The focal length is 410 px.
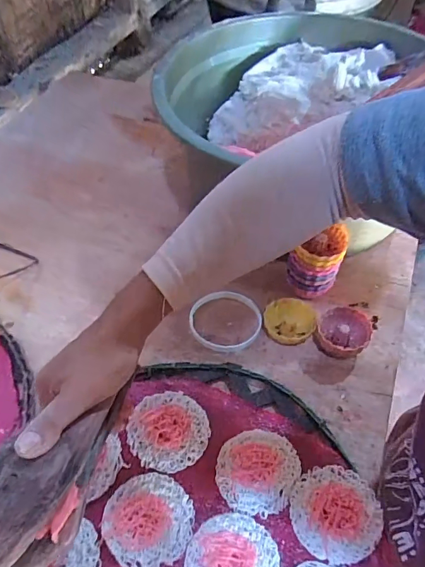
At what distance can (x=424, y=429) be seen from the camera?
0.304 metres

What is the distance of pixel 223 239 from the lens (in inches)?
12.57

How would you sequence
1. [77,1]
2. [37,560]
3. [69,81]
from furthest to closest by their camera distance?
[77,1] → [69,81] → [37,560]

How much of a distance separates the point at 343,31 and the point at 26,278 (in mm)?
604

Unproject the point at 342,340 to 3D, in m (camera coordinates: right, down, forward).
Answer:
(0.155, 0.069, 0.481)

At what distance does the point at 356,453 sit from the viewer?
39.5 centimetres

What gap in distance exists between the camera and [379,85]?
60.4cm

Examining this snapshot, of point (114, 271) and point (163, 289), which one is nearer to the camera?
point (163, 289)

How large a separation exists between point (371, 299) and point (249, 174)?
28.8cm

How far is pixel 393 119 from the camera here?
11.19 inches

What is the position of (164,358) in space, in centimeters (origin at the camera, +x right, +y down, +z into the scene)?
(-5.6, 9.1, 47.9)

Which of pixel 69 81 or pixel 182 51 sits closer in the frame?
pixel 182 51

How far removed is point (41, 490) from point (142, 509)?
0.139 metres

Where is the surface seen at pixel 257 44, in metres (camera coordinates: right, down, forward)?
(0.071, -0.366, 0.698)

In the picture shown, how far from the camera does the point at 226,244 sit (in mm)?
323

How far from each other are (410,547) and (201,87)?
647mm

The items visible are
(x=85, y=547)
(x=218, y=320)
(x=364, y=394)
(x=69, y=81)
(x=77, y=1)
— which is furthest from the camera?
(x=77, y=1)

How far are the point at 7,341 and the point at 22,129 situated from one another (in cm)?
45.4

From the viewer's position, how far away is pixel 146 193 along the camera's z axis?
68.8 centimetres

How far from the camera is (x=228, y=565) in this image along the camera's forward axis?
0.320 meters

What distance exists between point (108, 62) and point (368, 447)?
47.43 inches

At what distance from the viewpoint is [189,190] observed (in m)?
0.667

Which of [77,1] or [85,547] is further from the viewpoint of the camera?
[77,1]
